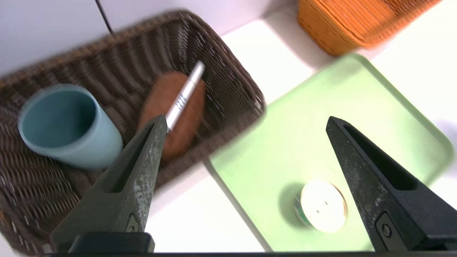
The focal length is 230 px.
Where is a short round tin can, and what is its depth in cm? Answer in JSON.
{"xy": [323, 206], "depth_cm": 31.8}
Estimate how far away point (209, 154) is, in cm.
25.9
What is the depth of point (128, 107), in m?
0.358
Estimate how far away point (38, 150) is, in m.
0.211
